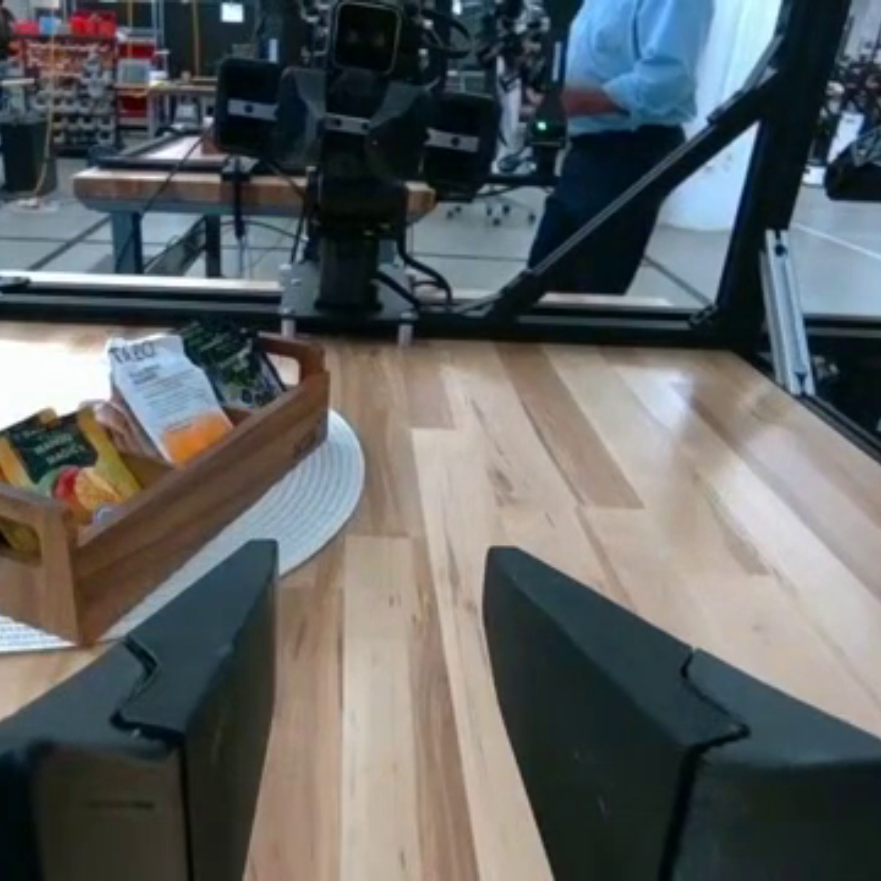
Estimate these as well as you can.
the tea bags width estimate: 69 millimetres
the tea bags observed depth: 414 millimetres
